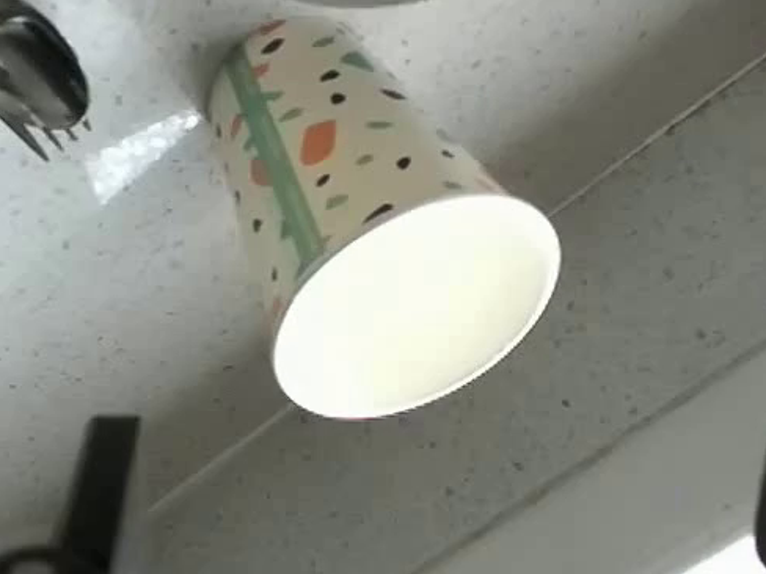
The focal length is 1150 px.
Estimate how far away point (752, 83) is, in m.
0.477
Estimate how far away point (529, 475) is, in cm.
45.4
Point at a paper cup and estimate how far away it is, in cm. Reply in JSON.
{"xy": [401, 254], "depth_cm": 31.2}
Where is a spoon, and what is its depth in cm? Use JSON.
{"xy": [3, 50], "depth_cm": 32.9}
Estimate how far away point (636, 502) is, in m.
0.423
